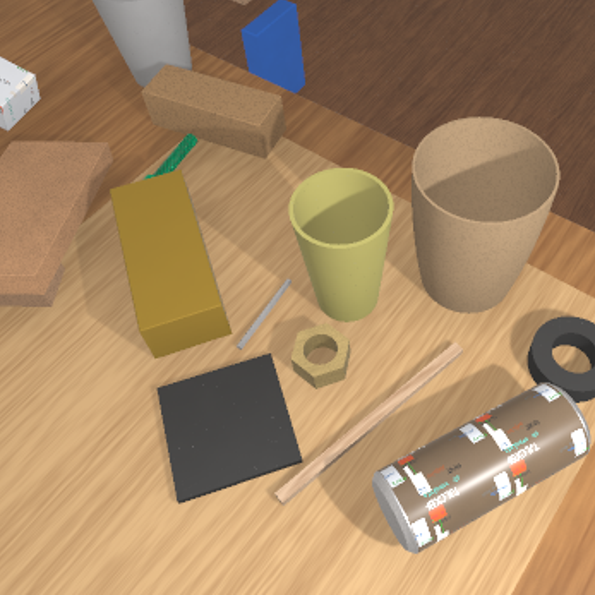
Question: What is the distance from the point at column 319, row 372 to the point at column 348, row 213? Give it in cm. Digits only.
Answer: 12

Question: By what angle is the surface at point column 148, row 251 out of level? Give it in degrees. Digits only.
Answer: 0

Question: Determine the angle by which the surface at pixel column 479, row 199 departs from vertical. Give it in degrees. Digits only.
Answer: 7

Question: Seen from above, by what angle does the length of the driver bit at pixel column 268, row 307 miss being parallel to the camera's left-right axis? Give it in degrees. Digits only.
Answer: 57

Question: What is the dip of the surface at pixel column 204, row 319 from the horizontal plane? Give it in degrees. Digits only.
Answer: 89

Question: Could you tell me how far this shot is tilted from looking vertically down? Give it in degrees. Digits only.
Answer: 33

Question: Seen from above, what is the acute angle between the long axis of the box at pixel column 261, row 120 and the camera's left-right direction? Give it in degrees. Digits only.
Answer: 26

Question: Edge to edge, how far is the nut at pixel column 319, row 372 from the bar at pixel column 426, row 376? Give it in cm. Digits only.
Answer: 3

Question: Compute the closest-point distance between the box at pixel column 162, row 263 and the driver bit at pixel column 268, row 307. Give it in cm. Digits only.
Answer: 1

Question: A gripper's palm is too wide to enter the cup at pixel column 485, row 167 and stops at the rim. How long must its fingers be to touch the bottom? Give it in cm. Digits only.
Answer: 12

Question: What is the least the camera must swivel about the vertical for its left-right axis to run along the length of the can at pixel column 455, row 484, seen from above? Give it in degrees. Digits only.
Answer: 25

